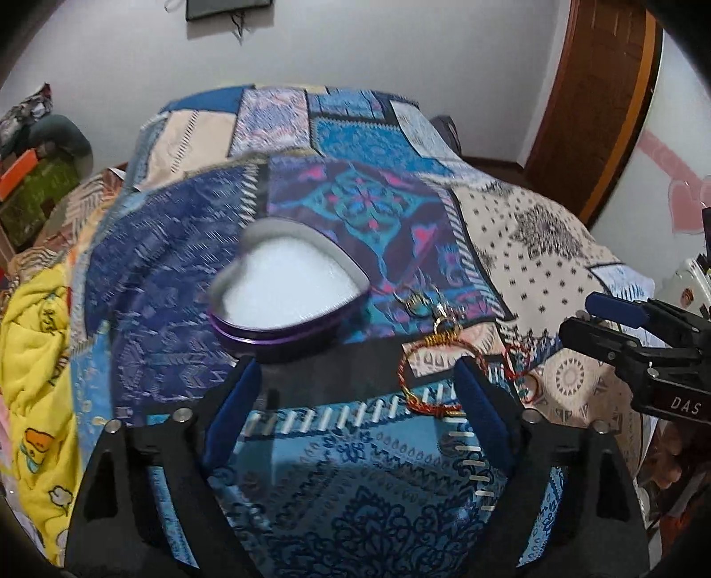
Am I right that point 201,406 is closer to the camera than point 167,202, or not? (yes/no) Yes.
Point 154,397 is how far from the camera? About 12.6 cm.
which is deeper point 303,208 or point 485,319 Point 303,208.
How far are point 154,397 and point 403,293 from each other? About 19.9 cm.
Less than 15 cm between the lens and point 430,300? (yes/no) No.
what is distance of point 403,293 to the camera About 21.7 cm.
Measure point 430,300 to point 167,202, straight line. About 26.8 cm.
